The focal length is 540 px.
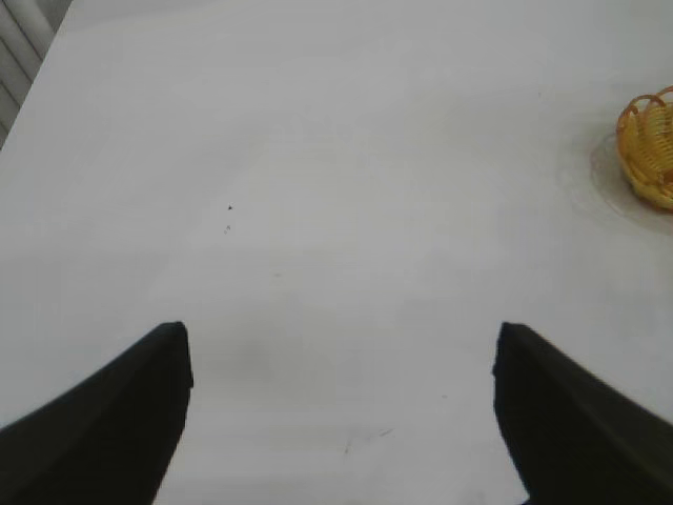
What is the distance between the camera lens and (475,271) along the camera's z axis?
0.394 meters

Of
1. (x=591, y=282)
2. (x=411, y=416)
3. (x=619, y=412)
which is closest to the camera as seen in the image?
(x=619, y=412)

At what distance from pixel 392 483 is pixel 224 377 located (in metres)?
0.121

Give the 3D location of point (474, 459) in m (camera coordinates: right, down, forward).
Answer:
(0.077, 0.130, 0.321)

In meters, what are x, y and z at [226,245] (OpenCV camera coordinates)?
(-0.086, 0.005, 0.403)

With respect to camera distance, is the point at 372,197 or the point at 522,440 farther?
the point at 372,197

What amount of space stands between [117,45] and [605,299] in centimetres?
48.9

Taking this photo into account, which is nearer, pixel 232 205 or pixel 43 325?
pixel 43 325

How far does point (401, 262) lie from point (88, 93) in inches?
12.78

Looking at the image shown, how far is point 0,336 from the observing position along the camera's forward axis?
1.177 feet

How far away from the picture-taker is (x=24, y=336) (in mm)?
359

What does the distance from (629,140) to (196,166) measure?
0.339 meters

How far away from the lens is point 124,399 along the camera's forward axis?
0.298 feet

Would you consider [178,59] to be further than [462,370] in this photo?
Yes

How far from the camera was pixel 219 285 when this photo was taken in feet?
1.257

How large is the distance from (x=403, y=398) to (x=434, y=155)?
21.2cm

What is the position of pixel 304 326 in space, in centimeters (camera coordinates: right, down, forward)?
(-2.6, 6.0, 36.7)

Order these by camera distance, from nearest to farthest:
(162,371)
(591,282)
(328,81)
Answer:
(162,371)
(591,282)
(328,81)

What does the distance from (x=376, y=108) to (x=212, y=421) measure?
299 mm

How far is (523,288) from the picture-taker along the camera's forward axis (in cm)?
38.6

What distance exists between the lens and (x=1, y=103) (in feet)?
1.968

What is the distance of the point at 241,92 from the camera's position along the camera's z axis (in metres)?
0.499

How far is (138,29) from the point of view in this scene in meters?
0.549
